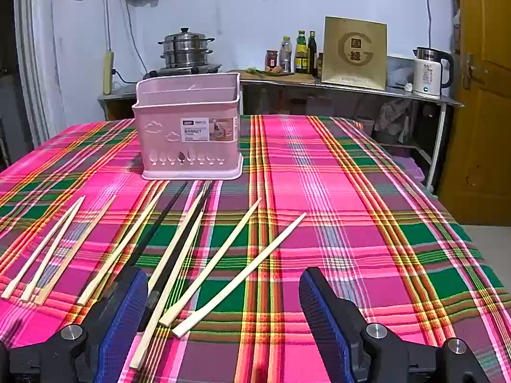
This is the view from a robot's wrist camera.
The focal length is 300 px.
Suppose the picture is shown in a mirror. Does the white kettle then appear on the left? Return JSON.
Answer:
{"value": "yes"}
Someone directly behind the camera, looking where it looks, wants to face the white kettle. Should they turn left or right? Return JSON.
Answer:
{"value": "right"}
